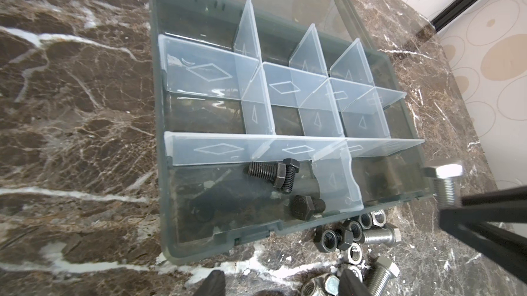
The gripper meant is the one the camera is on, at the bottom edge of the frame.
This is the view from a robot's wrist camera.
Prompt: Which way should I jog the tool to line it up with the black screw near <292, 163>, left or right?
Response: Right

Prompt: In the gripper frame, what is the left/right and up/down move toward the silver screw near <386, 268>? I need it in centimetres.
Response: Right: 11.7 cm, down: 10.0 cm

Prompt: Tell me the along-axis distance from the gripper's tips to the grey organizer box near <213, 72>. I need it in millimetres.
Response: 121 mm

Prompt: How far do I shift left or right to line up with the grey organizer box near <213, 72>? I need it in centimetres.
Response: Left: 5.4 cm

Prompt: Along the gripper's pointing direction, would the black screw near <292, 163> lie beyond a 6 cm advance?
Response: Yes

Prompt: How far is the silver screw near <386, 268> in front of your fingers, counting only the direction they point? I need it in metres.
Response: 0.086 m

